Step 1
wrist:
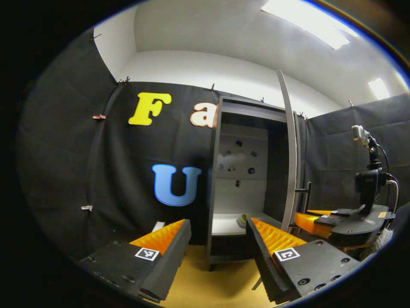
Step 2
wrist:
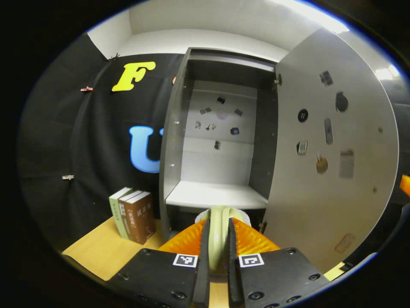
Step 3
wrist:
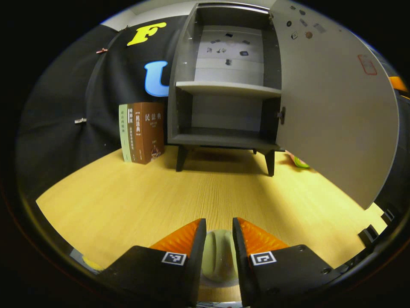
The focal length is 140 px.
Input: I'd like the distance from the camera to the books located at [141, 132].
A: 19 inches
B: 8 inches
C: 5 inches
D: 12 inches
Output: A: 19 inches
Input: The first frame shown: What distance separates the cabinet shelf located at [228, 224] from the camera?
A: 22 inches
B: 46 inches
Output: A: 22 inches
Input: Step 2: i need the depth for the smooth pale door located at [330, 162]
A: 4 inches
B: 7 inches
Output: B: 7 inches
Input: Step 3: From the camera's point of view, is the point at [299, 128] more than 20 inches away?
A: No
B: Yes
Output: A: No
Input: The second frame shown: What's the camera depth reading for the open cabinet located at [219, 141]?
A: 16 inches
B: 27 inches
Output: B: 27 inches
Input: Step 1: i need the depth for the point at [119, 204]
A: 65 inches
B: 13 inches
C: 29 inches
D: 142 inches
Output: C: 29 inches
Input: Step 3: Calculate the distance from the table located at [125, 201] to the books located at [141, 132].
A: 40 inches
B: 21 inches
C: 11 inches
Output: C: 11 inches
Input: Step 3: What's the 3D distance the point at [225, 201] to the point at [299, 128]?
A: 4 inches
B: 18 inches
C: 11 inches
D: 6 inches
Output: C: 11 inches
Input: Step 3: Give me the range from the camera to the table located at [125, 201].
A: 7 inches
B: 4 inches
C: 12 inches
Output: C: 12 inches
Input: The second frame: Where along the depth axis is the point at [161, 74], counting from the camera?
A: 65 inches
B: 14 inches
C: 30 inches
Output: C: 30 inches
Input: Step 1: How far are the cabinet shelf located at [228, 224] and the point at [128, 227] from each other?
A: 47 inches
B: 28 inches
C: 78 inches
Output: B: 28 inches
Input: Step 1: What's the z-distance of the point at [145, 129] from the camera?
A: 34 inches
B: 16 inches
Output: A: 34 inches
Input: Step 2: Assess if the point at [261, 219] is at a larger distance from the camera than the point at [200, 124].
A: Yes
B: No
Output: B: No
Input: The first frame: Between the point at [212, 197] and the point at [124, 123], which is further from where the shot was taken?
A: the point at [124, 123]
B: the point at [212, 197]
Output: A: the point at [124, 123]
